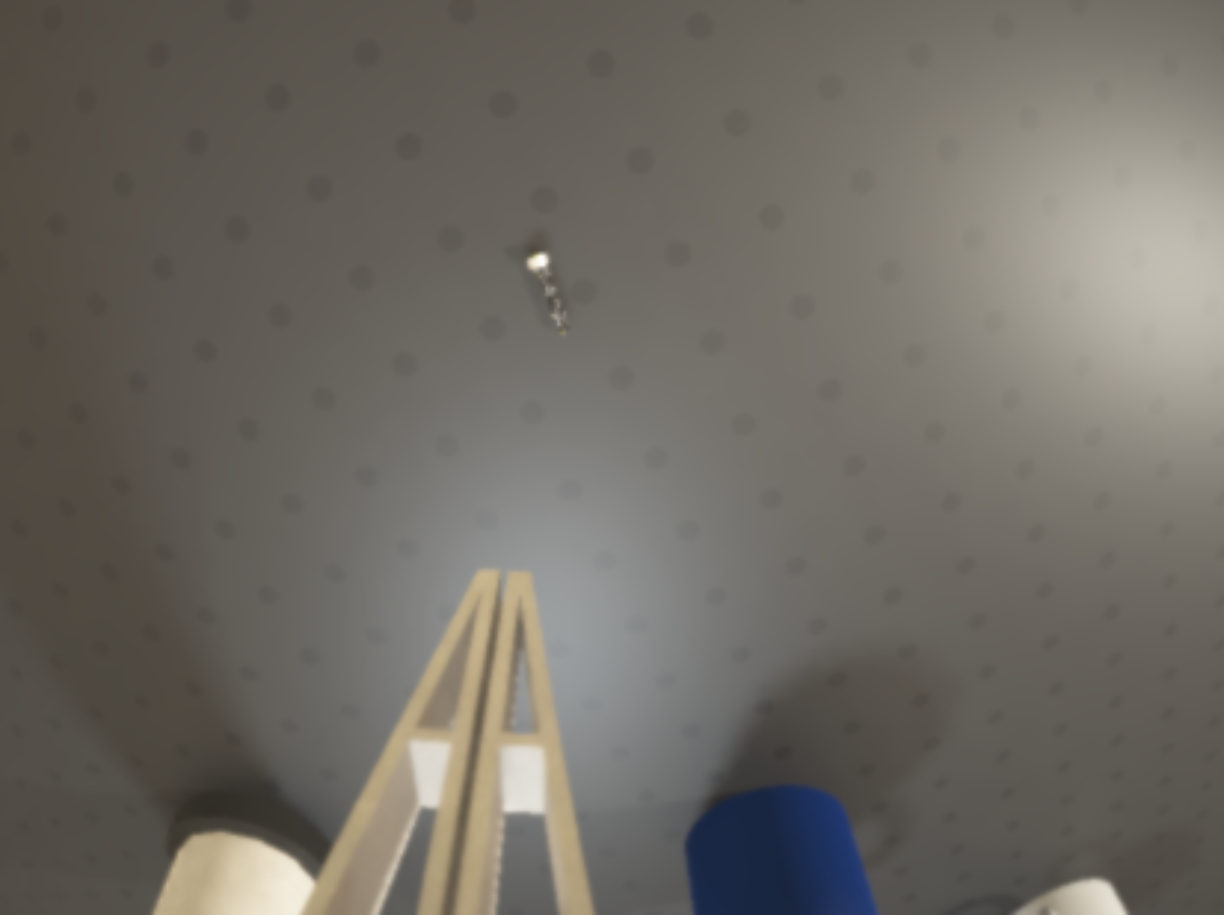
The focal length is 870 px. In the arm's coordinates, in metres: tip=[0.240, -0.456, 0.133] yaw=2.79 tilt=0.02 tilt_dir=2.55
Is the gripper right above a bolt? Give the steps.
Bolt: at (540, 267)
Spot straight below the gripper: (547, 257)
Gap right in the image ≈ -0.002 m
Gap up in the image ≈ -0.004 m
Image right, in the arm's axes = (cos(yaw), sin(yaw)) = (cos(2.79), sin(2.79)) = (-0.939, 0.344)
Image up, in the arm's axes = (-sin(yaw), cos(yaw)) = (-0.344, -0.939)
Move = gap right × image right + gap up × image up = -0.002 × (-0.939, 0.344) + (-0.004) × (-0.344, -0.939) = (0.003, 0.003) m
Goal = tip + move = (0.240, -0.456) + (0.003, 0.003) = (0.243, -0.453) m
Distance to move = √(0.003² + 0.003²) = 0.004 m
Lined up (within 0.02 m)? 0.004 < 0.02, so yes
